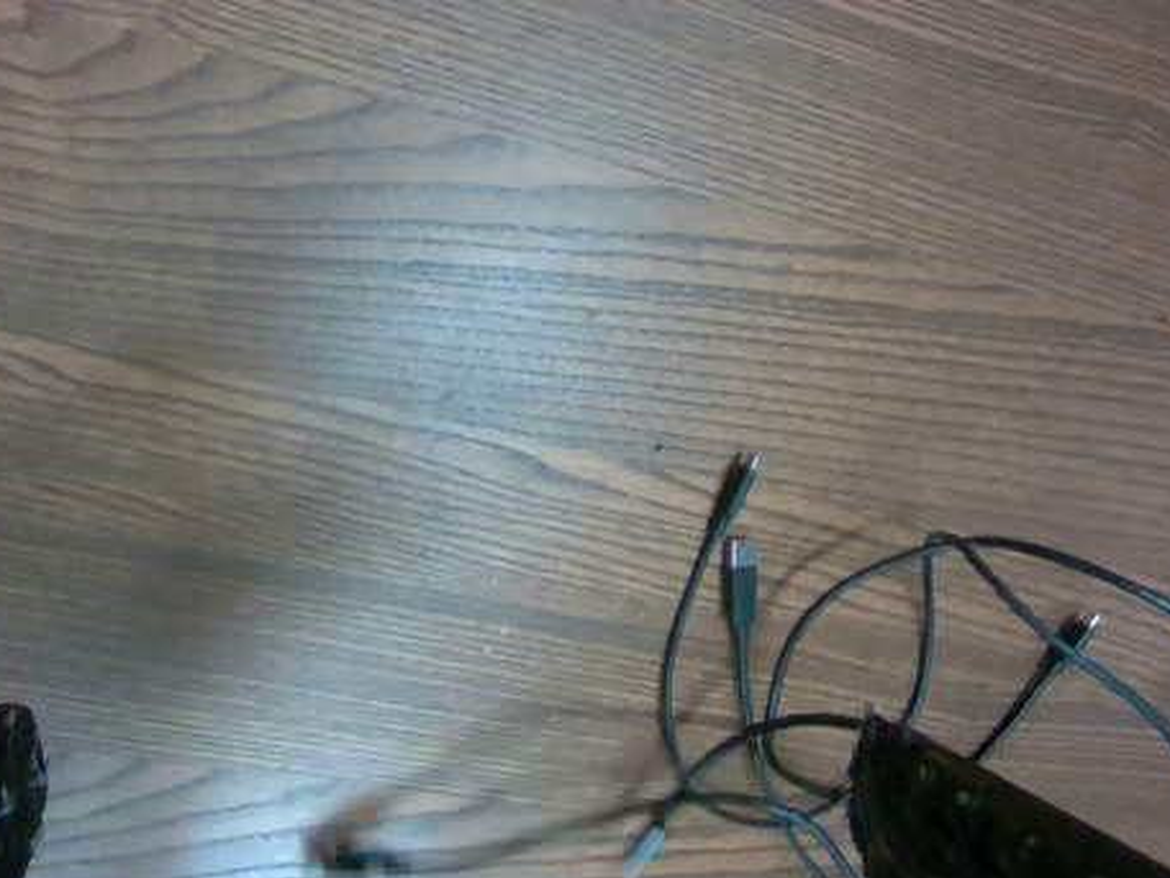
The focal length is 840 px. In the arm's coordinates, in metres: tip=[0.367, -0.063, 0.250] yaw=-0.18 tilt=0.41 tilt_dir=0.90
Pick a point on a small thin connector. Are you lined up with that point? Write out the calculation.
Small thin connector: pixel (645, 845)
Going straight down, the gripper lands at: (334, 485)
Error right in the image ~ 0.146 m
Error up in the image ~ -0.175 m
Image right, in the arm's axes = (cos(yaw), sin(yaw)) = (cos(-0.18), sin(-0.18)) = (0.984, -0.179)
Image up, in the arm's axes = (-sin(yaw), cos(yaw)) = (0.179, 0.984)
Move = error right * image right + error up * image up = 0.146 * (0.984, -0.179) + (-0.175) * (0.179, 0.984) = (0.112, -0.198) m
Target = tip + move = (0.367, -0.063) + (0.112, -0.198) = (0.479, -0.261) m
Length of the move = sqrt(0.112**2 + (-0.198)**2) = 0.227 m
Lined up (within 0.02 m)? 0.227 >= 0.02, so no
